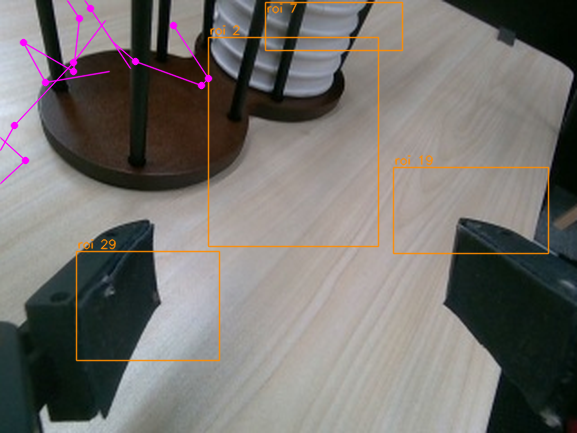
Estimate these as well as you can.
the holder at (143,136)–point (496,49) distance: 44.1 cm
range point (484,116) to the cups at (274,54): 20.8 cm
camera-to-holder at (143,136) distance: 16.4 cm
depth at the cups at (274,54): 22.5 cm
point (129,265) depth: 8.0 cm
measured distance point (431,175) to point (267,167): 11.3 cm
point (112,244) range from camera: 8.1 cm
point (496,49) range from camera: 45.3 cm
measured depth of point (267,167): 22.0 cm
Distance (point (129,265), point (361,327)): 12.1 cm
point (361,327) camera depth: 17.4 cm
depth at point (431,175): 26.1 cm
